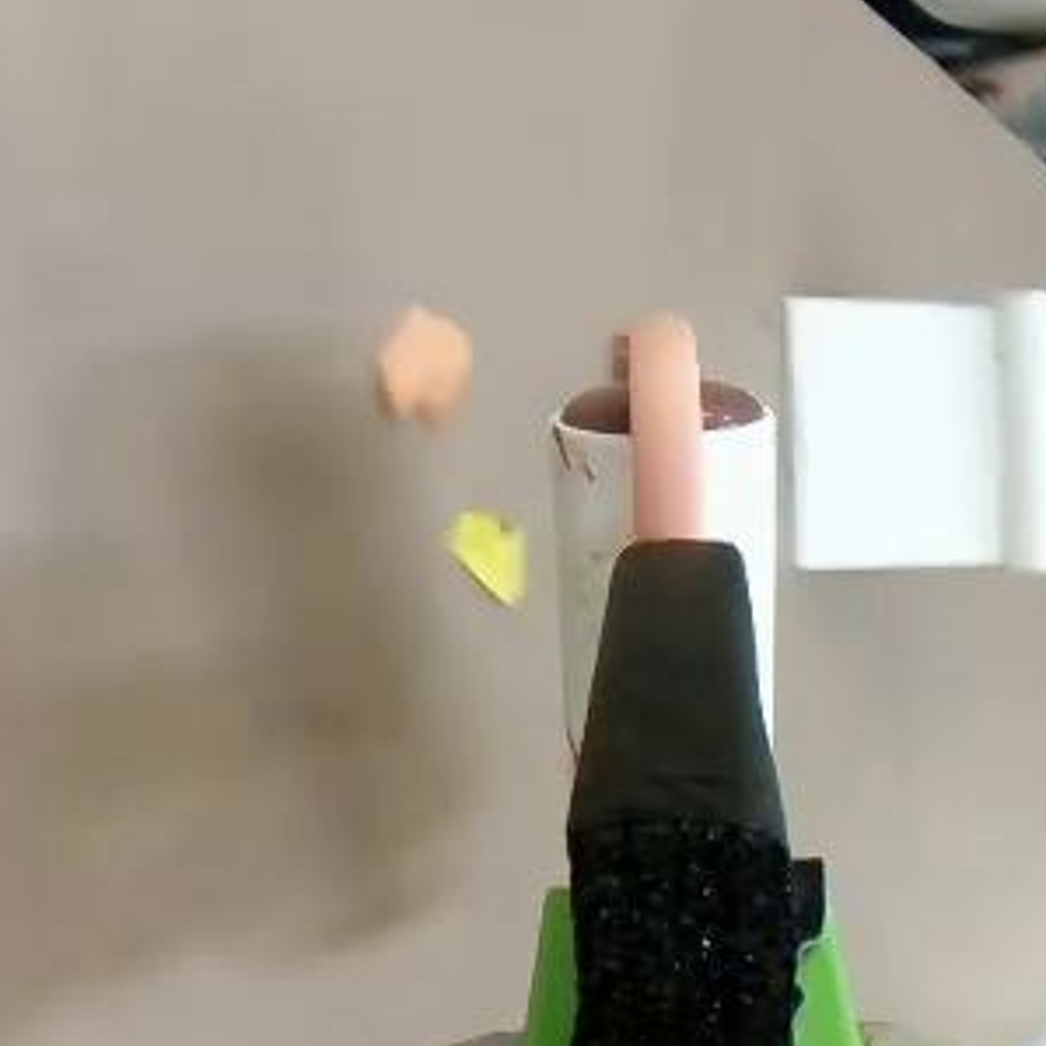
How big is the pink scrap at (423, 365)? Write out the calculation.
Physical size ~ 2.8 cm
Endpoints: (410, 422), (435, 316)
Size in pixels = sqrt((435 - 410)**2 + (422 - 316)**2) = 109 px
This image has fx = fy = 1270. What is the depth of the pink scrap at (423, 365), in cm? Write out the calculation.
Distance from the camera = focal length * physical size / size in pixels = 1270 * 2.8 / 109 = 32.6 cm
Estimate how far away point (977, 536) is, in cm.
48.0
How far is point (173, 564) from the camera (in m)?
0.25
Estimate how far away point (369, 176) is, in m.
0.30
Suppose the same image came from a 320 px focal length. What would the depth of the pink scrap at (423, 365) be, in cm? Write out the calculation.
Distance from the camera = focal length * physical size / size in pixels = 320 * 2.8 / 109 = 8.2 cm
